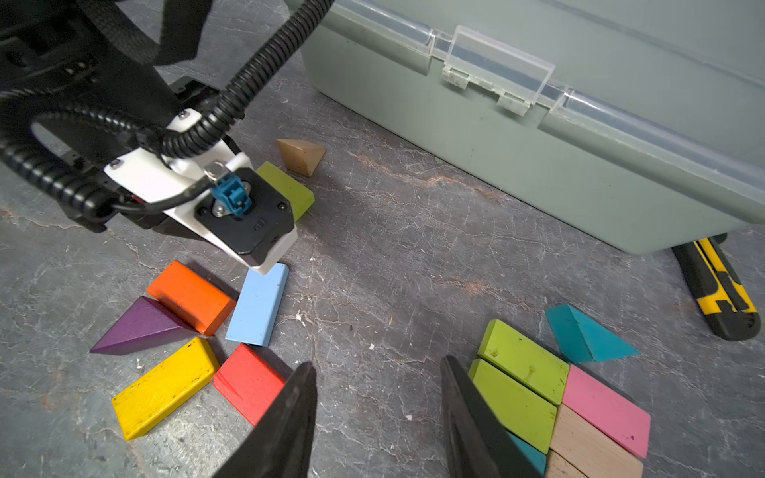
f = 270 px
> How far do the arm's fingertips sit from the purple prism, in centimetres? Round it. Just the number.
18
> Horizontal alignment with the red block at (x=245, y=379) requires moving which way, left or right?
left
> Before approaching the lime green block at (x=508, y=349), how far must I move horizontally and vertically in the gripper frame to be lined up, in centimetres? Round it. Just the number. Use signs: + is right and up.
10, -8
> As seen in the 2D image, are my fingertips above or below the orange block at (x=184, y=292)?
below
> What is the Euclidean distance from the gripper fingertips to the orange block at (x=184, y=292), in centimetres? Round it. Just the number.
19
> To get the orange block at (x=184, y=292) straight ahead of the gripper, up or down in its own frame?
down
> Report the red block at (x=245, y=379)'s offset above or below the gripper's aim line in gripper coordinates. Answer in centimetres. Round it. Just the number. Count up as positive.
-8
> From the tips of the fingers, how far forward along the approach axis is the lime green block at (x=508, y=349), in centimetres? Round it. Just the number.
9
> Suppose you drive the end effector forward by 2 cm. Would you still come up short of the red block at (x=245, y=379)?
yes
